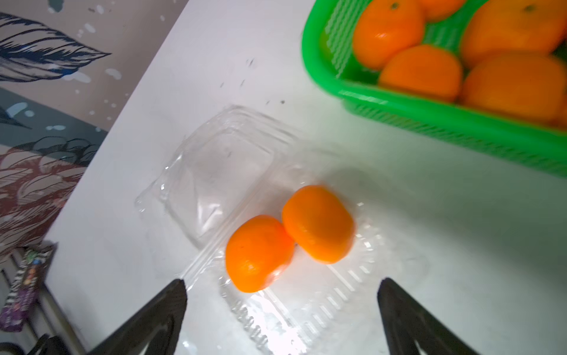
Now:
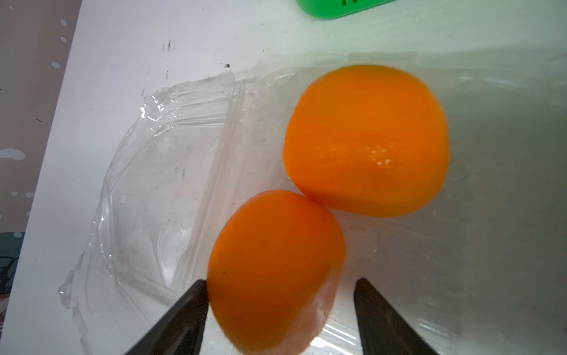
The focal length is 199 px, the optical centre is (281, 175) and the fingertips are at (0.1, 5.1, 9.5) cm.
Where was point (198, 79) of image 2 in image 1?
[260, 111]
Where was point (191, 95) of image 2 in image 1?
[251, 119]
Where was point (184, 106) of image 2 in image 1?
[245, 123]
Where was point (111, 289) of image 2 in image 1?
[161, 213]
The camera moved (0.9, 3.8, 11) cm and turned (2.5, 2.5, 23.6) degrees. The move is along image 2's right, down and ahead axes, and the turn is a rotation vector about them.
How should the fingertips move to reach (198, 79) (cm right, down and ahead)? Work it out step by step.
Match in image 1: (260, 111)
Lens distortion: small
Corrected for the turn = (260, 111) rotated by (-2.5, -2.5, -23.6) degrees = (230, 135)
Parallax in y = 135 - 79 = 56 px
Pixels from centre = 135 - 175 = -40 px
Depth = (focal length · move down - pixels from centre · move ahead) / parallax = (199 · 3.8 - (-40) · 11) / 56 = (756.2 - (-440)) / 56 = 1196.2 / 56 = 21.4 cm
Right of the camera ≈ -9.0 cm
Down from the camera ≈ -9.6 cm
From the fingertips = (right, down, depth) - fingertips = (-9.0, -9.6, 21.4) - (0.1, 5.1, 9.5) = (-9.1, -14.7, 11.9) cm
Would closing now pinch that exact spot? no
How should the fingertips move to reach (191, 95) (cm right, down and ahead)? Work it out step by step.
Match in image 1: (251, 119)
Lens distortion: small
Corrected for the turn = (251, 119) rotated by (-2.5, -2.5, -23.6) degrees = (224, 146)
Parallax in y = 146 - 95 = 51 px
Pixels from centre = 146 - 175 = -29 px
Depth = (focal length · move down - pixels from centre · move ahead) / parallax = (199 · 3.8 - (-29) · 11) / 51 = (756.2 - (-319)) / 51 = 1075.2 / 51 = 21.1 cm
Right of the camera ≈ -9.7 cm
Down from the camera ≈ -7.9 cm
From the fingertips = (right, down, depth) - fingertips = (-9.7, -7.9, 21.1) - (0.1, 5.1, 9.5) = (-9.8, -13.0, 11.6) cm
Would closing now pinch that exact spot? no
